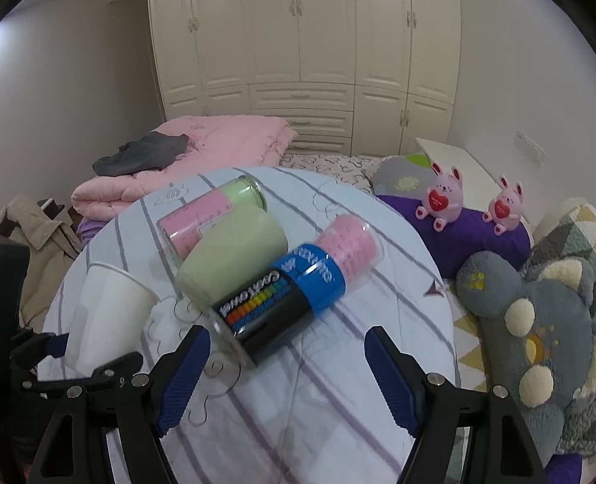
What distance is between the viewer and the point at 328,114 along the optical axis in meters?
1.72

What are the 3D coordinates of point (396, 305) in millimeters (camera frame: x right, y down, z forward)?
(102, 64, 240)

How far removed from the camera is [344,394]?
174 millimetres

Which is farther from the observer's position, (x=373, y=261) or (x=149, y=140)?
(x=149, y=140)

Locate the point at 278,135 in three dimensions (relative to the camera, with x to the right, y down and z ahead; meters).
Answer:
(-0.100, -0.574, 1.268)

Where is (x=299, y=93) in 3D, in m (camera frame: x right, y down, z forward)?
(0.020, -1.106, 1.632)

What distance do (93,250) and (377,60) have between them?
1.89 metres

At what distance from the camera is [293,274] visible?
0.20 meters

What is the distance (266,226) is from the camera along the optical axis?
0.24m

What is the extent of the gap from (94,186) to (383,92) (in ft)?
6.12

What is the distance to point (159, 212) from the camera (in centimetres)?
37.4

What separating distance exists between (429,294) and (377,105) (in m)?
1.78

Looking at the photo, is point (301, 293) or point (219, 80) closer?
point (301, 293)

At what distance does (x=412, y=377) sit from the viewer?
7.2 centimetres

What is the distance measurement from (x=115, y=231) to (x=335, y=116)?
1761 mm

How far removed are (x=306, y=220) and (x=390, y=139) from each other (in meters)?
1.76

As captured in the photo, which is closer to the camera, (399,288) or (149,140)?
(399,288)

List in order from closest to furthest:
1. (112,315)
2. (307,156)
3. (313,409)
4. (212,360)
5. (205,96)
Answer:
(112,315) < (313,409) < (212,360) < (307,156) < (205,96)

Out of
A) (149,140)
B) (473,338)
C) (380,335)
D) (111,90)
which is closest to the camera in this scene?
(380,335)

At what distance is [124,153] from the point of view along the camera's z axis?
92.5 centimetres

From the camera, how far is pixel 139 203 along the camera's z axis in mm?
404

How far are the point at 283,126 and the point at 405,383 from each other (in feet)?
4.95

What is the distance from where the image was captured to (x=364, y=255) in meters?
0.23
